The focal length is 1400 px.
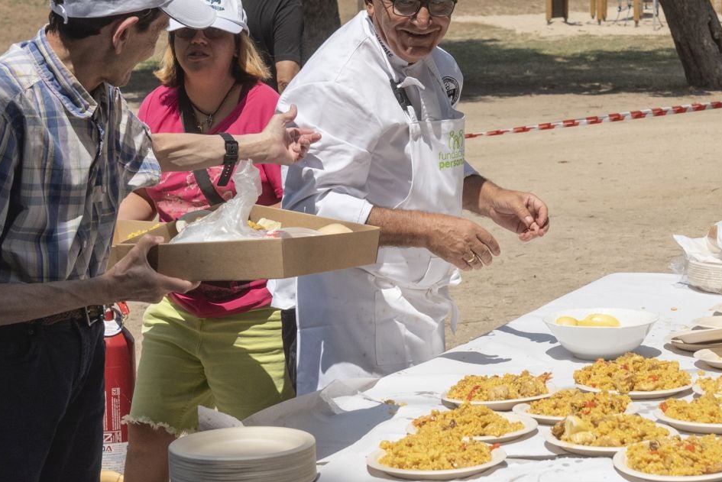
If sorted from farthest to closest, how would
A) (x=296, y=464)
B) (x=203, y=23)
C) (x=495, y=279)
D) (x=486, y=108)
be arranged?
(x=486, y=108) > (x=495, y=279) > (x=203, y=23) > (x=296, y=464)

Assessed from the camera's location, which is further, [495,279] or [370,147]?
[495,279]

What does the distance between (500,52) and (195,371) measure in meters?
19.0

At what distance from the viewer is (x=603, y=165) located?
12.2m

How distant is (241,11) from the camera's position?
14.5 feet

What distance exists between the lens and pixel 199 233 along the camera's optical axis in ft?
9.75

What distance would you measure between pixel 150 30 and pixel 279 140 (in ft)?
2.07

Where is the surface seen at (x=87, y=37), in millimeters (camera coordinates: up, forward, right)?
(412, 2857, -548)

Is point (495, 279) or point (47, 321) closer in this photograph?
point (47, 321)

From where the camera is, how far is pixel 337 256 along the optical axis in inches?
116

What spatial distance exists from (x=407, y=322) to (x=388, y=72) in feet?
2.14

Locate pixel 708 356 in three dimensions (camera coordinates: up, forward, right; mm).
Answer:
(-288, 3423, 861)

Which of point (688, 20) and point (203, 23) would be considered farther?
point (688, 20)

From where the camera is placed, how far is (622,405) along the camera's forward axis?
3043 mm

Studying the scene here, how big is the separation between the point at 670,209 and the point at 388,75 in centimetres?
699

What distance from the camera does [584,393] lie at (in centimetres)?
317

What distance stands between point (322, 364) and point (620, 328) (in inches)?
30.5

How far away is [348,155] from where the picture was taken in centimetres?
348

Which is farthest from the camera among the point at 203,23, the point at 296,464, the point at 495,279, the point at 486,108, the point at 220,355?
the point at 486,108

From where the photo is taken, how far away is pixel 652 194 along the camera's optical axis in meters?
10.8

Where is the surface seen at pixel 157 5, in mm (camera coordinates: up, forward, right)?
(484, 2896, -416)

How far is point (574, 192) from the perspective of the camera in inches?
433

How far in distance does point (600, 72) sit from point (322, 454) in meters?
17.1
